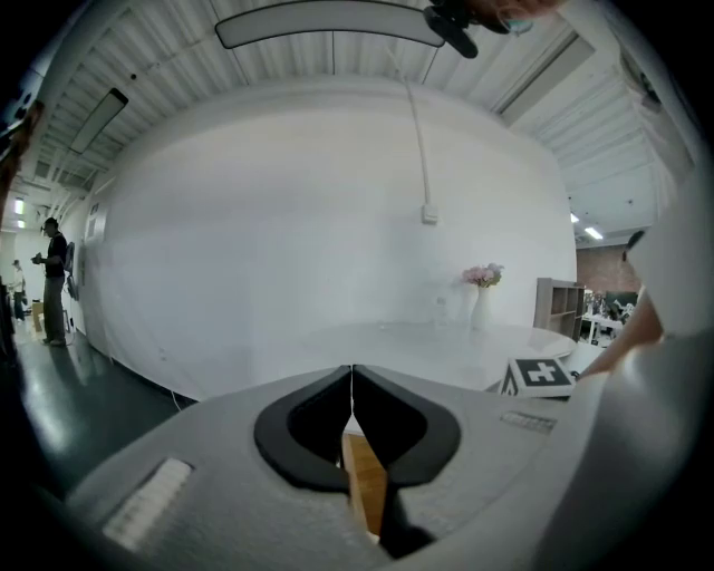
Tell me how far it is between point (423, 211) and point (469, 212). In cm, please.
33.3 centimetres
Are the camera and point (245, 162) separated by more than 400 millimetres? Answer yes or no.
yes
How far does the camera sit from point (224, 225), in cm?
78.8 centimetres
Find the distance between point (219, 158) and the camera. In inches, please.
30.3 inches
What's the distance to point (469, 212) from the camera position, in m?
0.866 metres
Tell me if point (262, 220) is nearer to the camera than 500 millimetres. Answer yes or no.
no
